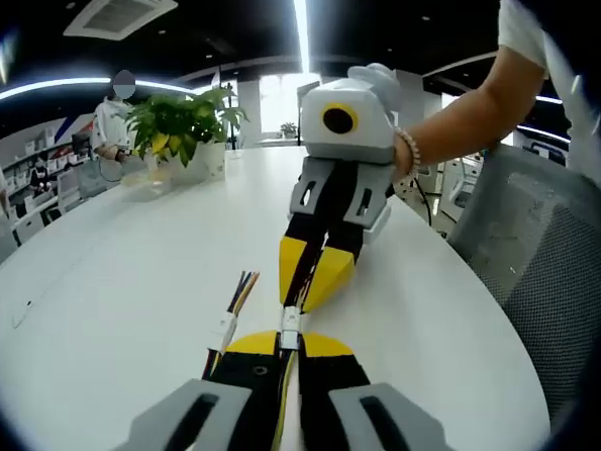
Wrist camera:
How far does the camera sit from the spot at (309, 159), in millimetres?

189 mm.

Which of the spot at (466, 192) and the spot at (351, 152) is at the front, depth-wise?

The spot at (351, 152).

Could you estimate how far the spot at (296, 206) is from the camera, in millimetres?

165 mm.

Camera-to-spot at (241, 62) range, in millimetres?

3622 mm.

Say the depth of the spot at (205, 191). (in millimetres)

489 mm.

How far is the spot at (177, 309) from where the picture was taken, in millimetres?

151 mm.

